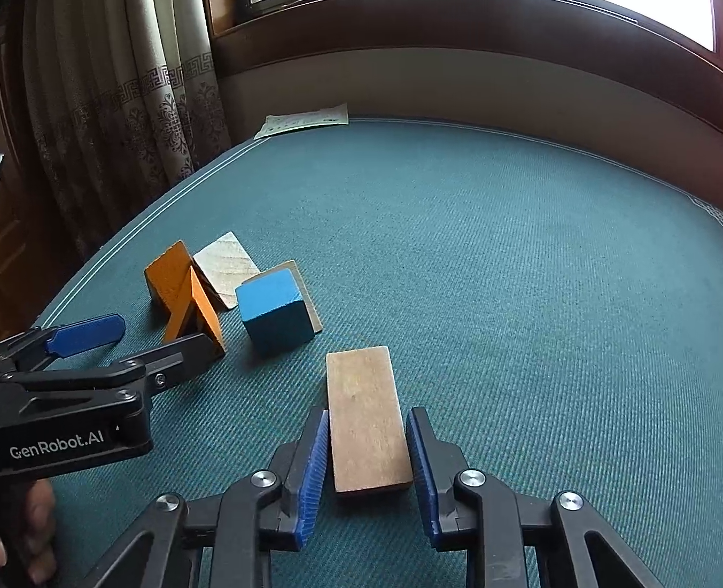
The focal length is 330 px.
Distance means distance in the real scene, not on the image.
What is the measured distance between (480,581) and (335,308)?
0.152 m

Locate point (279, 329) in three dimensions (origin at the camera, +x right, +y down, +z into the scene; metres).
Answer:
(-0.039, 0.016, 0.153)

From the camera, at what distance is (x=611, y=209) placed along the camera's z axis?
0.240 meters

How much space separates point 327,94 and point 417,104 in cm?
16.9

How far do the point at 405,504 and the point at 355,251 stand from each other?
15.6 centimetres

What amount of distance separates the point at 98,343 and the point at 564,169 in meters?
0.454

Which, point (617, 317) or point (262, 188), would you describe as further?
point (262, 188)

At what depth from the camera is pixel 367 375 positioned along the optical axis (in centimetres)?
12.8

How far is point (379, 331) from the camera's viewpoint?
166mm

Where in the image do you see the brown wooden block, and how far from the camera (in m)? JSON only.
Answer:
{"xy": [366, 420], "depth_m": 0.114}

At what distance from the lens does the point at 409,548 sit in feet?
0.297

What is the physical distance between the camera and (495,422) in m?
0.123

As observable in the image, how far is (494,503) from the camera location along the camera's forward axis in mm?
61

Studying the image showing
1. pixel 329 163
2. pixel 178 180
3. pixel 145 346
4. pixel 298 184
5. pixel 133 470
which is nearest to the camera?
pixel 133 470

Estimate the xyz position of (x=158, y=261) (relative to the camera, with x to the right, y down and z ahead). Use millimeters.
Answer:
(-118, -22, 167)

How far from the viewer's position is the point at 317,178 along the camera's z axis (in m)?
0.311

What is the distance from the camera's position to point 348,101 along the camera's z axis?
1.732 ft
